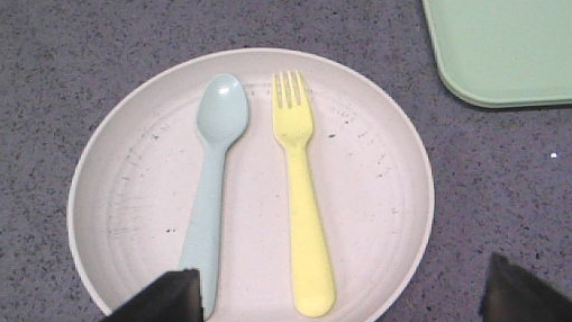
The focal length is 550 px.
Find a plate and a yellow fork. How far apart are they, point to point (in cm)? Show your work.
Plate: pixel (134, 182), depth ≈ 33.2 cm
Yellow fork: pixel (314, 288), depth ≈ 29.4 cm
Gap across the image ≈ 12.3 cm
Depth gap = 33.2 - 29.4 = 3.8 cm
Distance = √(gap across the image² + depth gap²) = √(12.3² + 3.8²) = 12.9 cm
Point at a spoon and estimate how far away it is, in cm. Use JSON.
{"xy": [221, 119], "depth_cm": 35.1}
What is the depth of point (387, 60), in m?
0.395
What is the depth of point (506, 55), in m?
0.397
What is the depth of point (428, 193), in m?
0.310
